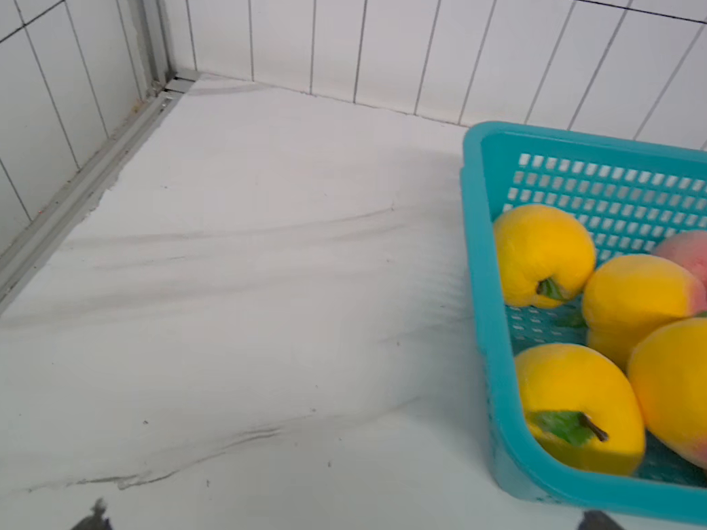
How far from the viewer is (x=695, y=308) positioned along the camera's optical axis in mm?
288

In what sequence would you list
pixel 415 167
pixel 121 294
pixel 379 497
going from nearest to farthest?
pixel 379 497 → pixel 121 294 → pixel 415 167

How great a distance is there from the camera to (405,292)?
1.182 feet

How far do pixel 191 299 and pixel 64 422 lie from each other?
0.353ft

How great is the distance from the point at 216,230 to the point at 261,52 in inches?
11.43

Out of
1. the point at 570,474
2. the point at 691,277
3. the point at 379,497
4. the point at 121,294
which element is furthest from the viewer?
the point at 121,294

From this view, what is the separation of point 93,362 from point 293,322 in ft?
0.442

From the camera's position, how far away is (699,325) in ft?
0.809

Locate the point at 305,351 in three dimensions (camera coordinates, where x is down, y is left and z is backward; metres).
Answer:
(0.057, 0.034, -0.316)

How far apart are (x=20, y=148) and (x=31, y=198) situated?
0.149 ft

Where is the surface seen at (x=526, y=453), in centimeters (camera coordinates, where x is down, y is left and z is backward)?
(7.1, -6.8, -18.5)

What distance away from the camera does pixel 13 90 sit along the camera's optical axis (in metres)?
0.395

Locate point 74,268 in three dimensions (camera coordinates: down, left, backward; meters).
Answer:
(0.003, 0.212, -0.335)

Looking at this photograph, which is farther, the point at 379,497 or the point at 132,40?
the point at 132,40

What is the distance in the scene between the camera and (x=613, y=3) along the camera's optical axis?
18.76 inches

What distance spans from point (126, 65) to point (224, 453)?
0.471 meters

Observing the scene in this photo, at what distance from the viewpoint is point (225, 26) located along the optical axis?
556 millimetres

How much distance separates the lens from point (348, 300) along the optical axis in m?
0.348

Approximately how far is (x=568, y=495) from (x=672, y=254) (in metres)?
0.243

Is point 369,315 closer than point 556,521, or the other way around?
point 556,521

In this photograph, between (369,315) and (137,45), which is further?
(137,45)

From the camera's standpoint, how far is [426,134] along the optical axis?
0.514 metres

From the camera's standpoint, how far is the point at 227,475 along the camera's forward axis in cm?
25.9
